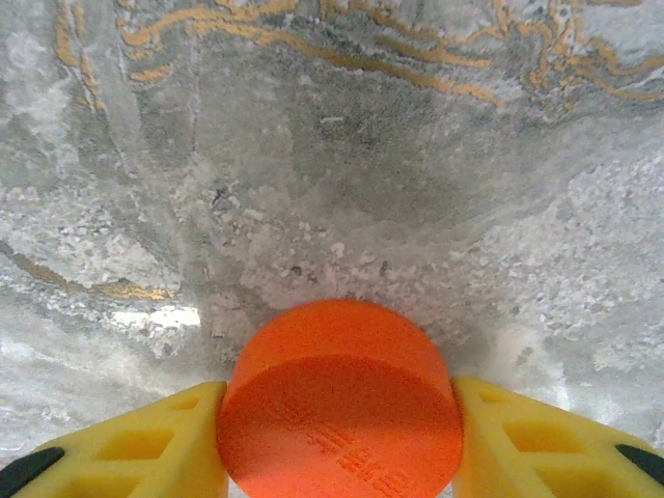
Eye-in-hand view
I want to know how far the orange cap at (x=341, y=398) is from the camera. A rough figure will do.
3 inches

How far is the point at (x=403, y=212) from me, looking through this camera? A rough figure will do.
3 inches

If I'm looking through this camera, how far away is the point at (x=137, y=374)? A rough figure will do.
4 inches

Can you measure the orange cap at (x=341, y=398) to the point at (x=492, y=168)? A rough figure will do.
2 inches

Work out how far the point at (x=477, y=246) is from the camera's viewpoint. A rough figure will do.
3 inches

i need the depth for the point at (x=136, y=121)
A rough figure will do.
3 inches

